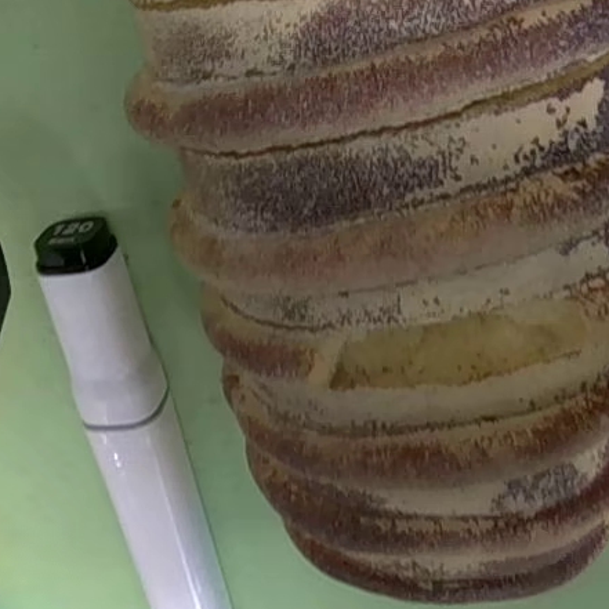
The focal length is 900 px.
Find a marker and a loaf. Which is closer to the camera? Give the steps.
Marker: pixel (152, 474), depth: about 18.3 cm
Loaf: pixel (401, 225), depth: about 10.2 cm
Comparison: 10.2 < 18.3
Answer: loaf
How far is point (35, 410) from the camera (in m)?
0.195
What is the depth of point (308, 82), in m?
0.096
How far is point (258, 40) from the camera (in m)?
0.095
